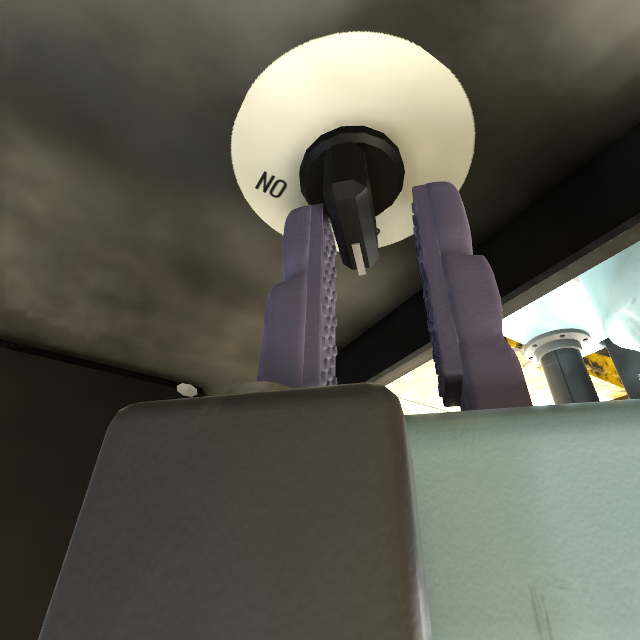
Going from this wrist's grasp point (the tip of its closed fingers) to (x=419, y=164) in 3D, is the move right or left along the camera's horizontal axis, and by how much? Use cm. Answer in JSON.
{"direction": "right", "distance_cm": 2.7}

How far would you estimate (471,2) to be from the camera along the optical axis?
3.62 inches

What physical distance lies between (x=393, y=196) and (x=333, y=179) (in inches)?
1.26

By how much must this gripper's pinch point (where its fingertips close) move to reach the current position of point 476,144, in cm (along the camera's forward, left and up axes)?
(0.5, -4.3, 2.5)

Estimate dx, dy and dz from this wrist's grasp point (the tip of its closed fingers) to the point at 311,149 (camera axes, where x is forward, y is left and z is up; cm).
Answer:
(-0.1, 0.6, 2.1)

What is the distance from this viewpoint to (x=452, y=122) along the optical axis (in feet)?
0.37

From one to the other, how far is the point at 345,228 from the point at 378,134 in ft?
0.10

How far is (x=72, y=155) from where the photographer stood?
12.6 centimetres

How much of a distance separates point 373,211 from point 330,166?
0.072 feet

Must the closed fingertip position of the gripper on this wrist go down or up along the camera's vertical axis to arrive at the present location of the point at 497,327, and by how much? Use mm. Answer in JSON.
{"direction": "down", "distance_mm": 29}

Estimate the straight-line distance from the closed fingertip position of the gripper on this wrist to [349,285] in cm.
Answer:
6.3

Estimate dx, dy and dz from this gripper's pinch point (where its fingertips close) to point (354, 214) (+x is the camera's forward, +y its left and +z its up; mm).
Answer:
(-13, -5, -1)

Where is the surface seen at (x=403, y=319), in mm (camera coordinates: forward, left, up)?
(179, -37, 0)

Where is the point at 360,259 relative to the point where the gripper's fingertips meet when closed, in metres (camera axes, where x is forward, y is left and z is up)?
(0.000, -0.008, -0.010)

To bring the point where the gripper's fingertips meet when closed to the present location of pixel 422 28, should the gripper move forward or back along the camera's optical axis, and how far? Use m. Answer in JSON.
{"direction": "back", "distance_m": 0.019}

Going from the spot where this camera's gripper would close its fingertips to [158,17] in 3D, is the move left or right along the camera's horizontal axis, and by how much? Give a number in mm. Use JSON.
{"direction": "left", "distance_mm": 42}

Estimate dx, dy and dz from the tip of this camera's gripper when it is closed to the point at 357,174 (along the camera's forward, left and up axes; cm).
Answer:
(-1.6, -0.6, 0.8)

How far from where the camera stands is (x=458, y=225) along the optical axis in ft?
0.30

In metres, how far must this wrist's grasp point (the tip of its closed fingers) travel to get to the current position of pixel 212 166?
0.04

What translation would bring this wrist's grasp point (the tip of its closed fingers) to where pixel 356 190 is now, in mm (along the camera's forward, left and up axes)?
(-17, -5, 4)
